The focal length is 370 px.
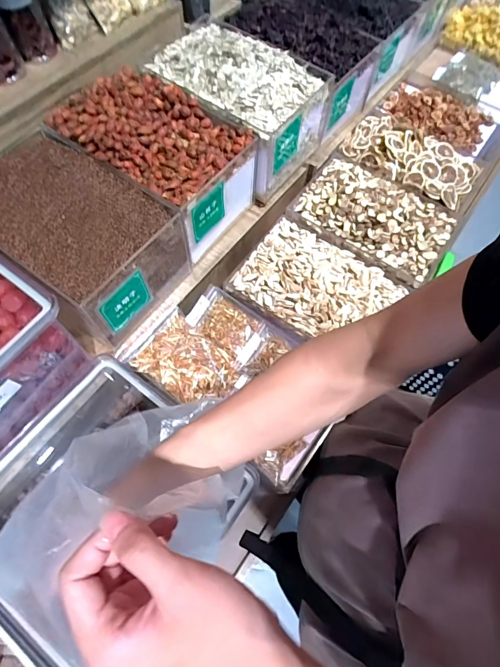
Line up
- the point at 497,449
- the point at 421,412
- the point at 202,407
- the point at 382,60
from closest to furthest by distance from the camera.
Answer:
1. the point at 497,449
2. the point at 202,407
3. the point at 421,412
4. the point at 382,60

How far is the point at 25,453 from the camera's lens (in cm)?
53.6

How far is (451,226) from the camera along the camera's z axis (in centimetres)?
73.7

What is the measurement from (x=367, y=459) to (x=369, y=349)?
156 mm

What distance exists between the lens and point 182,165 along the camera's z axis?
599 millimetres

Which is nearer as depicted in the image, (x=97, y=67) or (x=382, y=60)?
(x=97, y=67)

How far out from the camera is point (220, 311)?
2.130 ft

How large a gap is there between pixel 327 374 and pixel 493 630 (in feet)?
0.616

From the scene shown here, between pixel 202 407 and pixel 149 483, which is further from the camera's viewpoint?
pixel 202 407

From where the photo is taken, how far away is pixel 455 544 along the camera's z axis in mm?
257

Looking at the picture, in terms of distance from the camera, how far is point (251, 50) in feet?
2.047

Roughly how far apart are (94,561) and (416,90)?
1201mm

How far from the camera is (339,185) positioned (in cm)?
73.4

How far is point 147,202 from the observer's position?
548mm

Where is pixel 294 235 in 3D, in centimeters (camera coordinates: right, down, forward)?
(8.5, -19.0, 71.3)

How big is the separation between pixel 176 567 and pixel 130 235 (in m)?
0.445

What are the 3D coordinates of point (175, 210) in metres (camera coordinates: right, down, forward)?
(-0.109, -0.181, 0.545)

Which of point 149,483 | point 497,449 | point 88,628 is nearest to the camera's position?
point 88,628

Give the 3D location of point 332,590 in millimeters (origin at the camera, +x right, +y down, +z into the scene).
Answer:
(88, 273, 392)

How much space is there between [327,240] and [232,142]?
25.0cm

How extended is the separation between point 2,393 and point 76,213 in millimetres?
253

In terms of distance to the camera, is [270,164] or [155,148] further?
[270,164]

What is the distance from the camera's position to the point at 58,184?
0.526 meters
